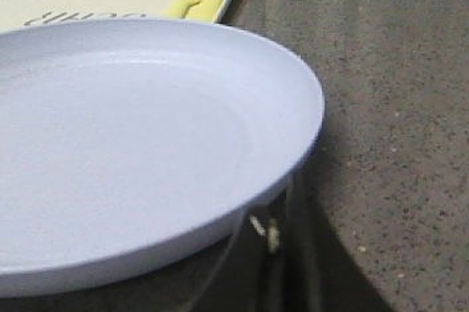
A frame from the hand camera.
(1) The gripper must shift which way to line up with the plate @ x=73, y=155, left or right? Reply in plain English.
Solution: Should be left.
